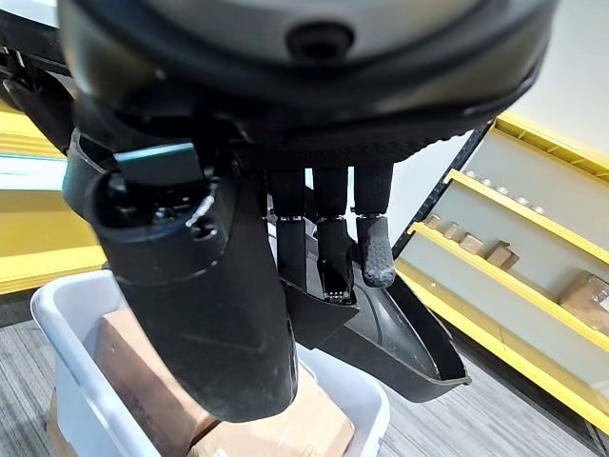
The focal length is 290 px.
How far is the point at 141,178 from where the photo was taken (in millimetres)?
59

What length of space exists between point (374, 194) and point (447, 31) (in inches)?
3.57

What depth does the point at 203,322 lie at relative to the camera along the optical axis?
6.9cm

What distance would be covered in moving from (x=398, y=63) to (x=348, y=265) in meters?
0.101

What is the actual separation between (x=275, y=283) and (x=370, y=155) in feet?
0.155

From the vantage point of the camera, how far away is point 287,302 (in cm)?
12.2

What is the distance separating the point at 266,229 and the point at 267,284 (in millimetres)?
16

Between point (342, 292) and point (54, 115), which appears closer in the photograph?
point (342, 292)

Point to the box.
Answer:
(57, 315)

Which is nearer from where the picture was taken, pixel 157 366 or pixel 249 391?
pixel 249 391

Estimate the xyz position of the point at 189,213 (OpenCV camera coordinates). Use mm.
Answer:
(-23, -5, 57)

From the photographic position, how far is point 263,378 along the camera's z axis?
88mm

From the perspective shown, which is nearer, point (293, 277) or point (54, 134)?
point (293, 277)

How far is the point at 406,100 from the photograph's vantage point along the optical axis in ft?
0.170

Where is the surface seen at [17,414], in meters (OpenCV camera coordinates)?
(-0.645, 0.396, 0.625)

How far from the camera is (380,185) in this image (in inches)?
5.06

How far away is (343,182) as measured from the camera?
133mm

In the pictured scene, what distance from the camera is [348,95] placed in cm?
5.0
